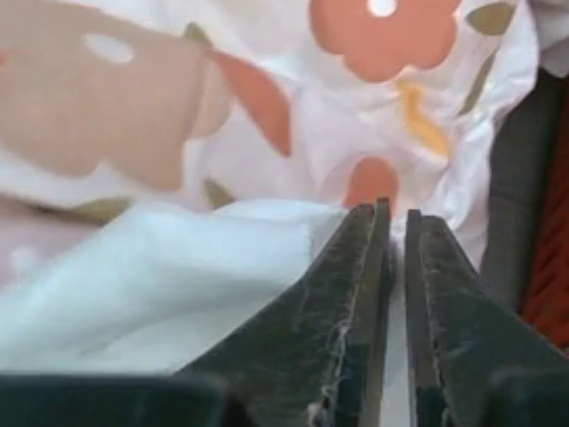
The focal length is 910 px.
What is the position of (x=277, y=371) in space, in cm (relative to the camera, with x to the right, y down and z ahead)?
(0.0, 1.4, 8.2)

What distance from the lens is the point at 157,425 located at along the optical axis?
3.5 centimetres

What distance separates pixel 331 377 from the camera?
0.081 m

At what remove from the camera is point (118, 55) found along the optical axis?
234 mm

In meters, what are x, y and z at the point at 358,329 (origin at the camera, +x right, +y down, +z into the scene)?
(0.008, 0.012, 0.095)

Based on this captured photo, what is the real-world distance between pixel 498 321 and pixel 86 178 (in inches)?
5.49

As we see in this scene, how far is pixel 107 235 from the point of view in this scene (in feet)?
0.571

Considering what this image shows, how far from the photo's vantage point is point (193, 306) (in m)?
0.171

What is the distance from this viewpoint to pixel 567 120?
18.84 inches

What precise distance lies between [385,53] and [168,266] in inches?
5.95

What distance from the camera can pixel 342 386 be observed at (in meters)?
0.080

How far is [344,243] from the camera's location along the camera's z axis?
0.405 ft

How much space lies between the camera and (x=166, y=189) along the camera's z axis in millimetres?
231

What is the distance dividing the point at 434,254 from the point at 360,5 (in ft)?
0.638

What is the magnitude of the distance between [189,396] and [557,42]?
0.406 meters

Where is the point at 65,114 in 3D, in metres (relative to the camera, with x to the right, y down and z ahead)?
(-0.050, -0.024, 0.218)

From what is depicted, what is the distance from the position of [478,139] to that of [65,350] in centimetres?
18.1

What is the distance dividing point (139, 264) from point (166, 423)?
0.134 meters
